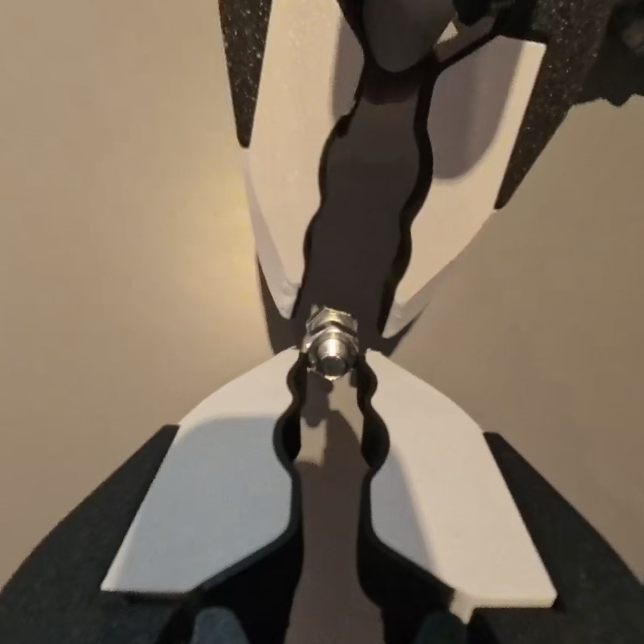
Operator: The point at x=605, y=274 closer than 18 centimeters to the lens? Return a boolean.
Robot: False
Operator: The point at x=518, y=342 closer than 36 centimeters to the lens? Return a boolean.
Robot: True
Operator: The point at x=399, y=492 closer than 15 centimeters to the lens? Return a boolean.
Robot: True
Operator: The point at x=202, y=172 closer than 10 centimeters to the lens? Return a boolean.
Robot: False
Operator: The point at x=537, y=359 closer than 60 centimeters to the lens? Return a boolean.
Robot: True
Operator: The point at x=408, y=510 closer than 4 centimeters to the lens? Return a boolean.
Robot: False
